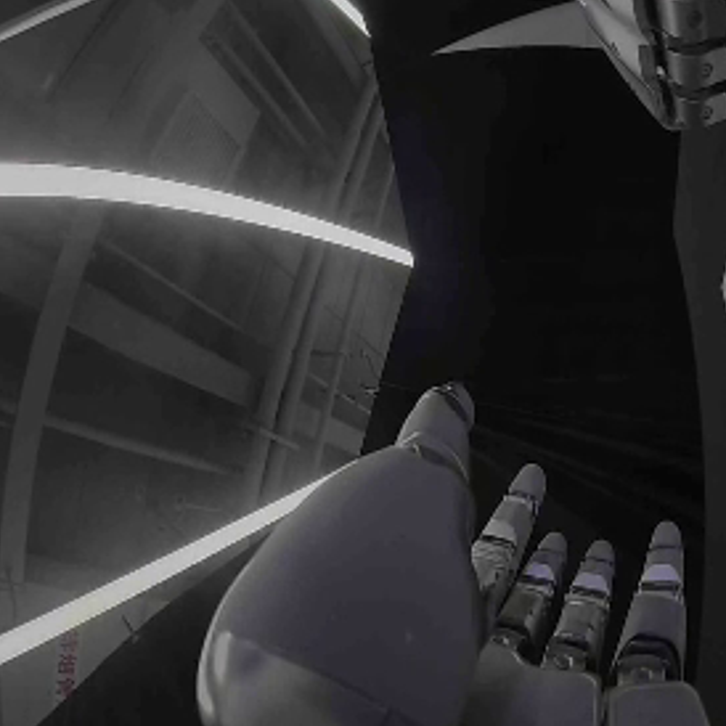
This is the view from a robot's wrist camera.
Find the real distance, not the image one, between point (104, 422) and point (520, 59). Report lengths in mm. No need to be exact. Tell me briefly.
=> ~2409 millimeters
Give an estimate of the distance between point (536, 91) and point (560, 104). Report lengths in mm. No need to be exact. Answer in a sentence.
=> It comes to 85 millimeters.
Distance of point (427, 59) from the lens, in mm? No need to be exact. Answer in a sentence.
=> I'd say 1157 millimeters.
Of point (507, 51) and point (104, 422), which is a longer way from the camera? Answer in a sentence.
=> Point (104, 422) is more distant.
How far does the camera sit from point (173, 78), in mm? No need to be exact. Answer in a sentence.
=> The depth is 2059 millimeters.
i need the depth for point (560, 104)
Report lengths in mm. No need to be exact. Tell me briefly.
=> 992 millimeters, roughly.
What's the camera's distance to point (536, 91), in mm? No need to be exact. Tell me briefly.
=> Around 1011 millimeters.
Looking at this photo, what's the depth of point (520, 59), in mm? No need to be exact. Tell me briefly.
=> Somewhere near 967 millimeters.
